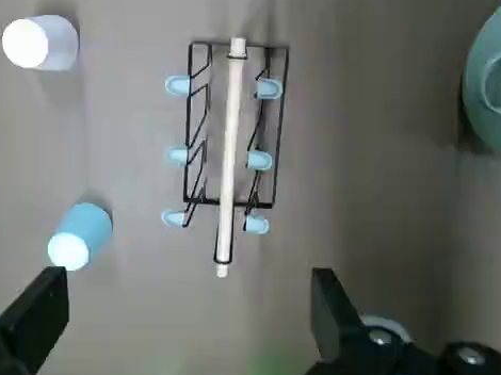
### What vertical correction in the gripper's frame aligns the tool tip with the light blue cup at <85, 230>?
Down 123 mm

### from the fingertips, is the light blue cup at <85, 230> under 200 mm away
No

